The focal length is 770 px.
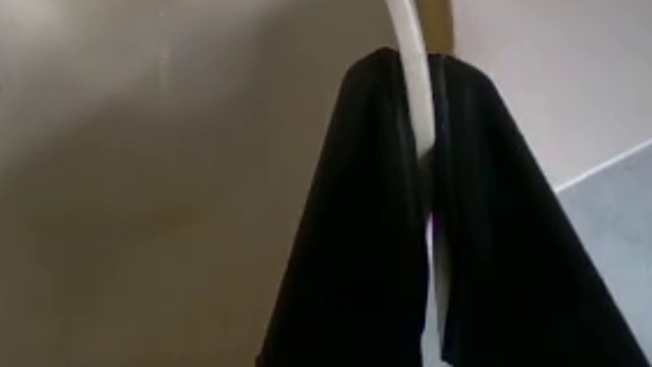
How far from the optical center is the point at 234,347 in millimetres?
160

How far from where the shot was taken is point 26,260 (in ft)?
0.585

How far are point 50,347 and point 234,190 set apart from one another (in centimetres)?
5.1

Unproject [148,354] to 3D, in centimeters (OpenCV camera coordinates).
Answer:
(-3.7, 3.5, 16.6)

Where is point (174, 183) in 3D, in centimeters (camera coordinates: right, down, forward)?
(-3.5, -0.1, 18.3)

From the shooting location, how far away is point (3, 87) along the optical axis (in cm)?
18.3

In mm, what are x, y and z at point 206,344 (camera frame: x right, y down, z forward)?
(-24, 32, 163)

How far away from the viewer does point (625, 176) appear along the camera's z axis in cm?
53.9

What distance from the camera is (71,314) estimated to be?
0.174m

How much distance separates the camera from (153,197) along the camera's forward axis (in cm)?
18.4

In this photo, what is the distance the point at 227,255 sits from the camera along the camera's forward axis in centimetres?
17.3

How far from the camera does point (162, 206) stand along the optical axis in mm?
183

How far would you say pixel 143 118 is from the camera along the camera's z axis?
0.606ft

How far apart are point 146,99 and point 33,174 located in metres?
0.031
